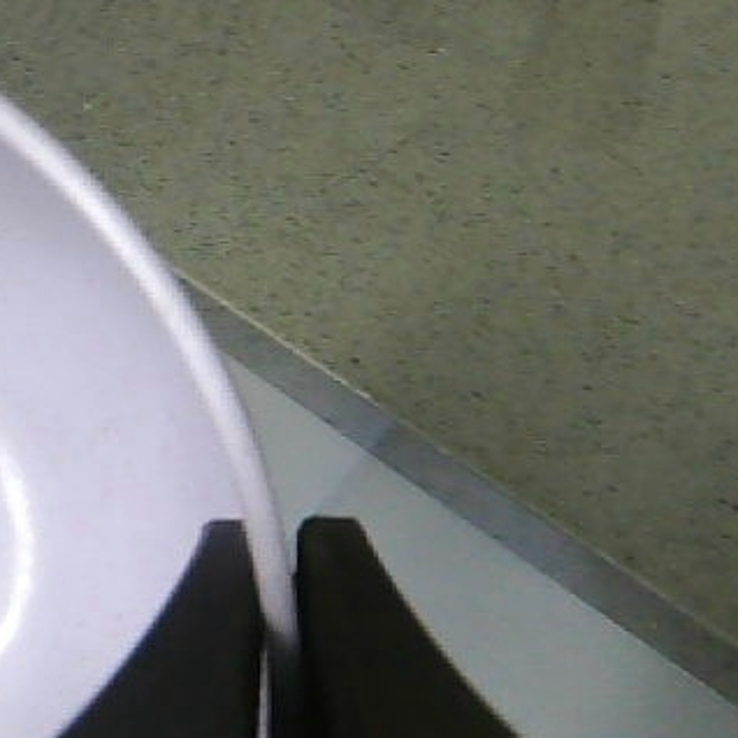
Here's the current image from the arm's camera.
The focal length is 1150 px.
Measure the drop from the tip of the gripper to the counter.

I'd estimate 27.9cm.

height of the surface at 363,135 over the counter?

Its height is 0.0cm.

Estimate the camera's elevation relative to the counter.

The camera is at 39.3cm.

